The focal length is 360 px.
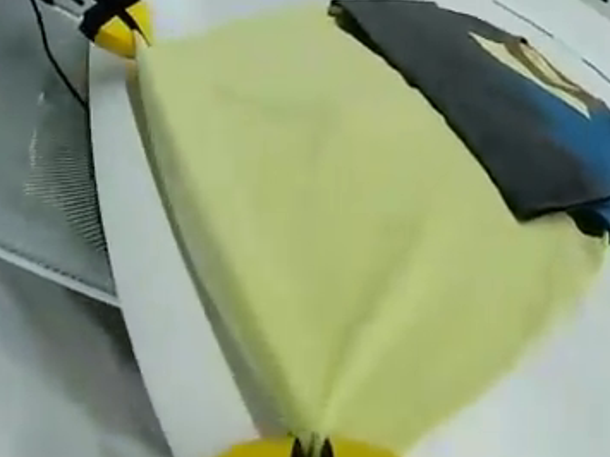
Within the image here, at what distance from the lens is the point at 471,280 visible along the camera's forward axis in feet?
0.539

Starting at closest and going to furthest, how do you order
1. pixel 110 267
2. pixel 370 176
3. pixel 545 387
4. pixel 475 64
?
pixel 545 387, pixel 110 267, pixel 370 176, pixel 475 64

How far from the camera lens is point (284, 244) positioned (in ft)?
0.569

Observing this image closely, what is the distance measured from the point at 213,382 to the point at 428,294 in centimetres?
10.3

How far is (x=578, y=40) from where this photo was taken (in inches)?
15.30

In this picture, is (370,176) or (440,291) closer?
(440,291)

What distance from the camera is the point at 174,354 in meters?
0.144

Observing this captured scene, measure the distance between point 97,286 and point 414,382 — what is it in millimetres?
160

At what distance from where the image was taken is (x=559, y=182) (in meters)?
0.193

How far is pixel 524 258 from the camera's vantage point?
17.2cm

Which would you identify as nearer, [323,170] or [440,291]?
[440,291]

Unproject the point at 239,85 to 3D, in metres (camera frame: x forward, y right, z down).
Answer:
(0.241, -0.046, -0.103)

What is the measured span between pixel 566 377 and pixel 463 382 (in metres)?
0.064

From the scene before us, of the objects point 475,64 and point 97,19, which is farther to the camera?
point 475,64

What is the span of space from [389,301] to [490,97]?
0.189 metres

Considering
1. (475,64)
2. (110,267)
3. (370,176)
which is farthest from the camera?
(475,64)

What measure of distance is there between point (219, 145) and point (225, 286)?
0.089 metres

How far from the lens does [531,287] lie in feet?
0.534

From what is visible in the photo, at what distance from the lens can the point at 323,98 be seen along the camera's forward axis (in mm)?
239

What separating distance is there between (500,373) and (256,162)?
0.548 ft

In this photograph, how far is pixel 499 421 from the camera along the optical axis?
0.130 meters

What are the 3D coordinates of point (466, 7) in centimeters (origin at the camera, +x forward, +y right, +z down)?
(39.4, 21.7, -30.9)

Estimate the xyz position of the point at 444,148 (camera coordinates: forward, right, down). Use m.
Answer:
(0.216, 0.088, -0.052)
